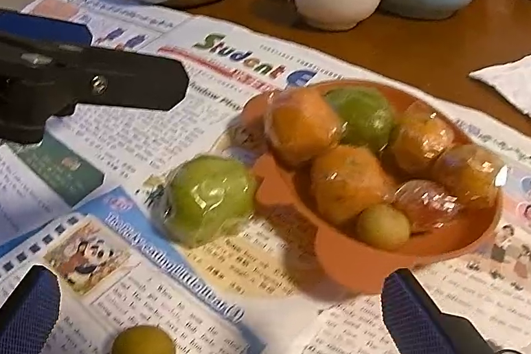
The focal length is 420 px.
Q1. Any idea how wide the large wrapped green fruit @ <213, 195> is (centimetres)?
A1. Something like 5.3 centimetres.

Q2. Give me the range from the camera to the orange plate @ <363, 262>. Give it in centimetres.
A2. The depth is 17.6 centimetres.

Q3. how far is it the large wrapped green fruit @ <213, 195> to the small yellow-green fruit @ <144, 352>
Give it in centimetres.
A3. About 8.0 centimetres apart.

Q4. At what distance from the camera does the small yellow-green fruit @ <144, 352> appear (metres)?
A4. Its depth is about 0.159 metres.

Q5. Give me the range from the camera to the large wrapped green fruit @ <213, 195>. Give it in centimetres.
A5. Estimated at 20.1 centimetres.

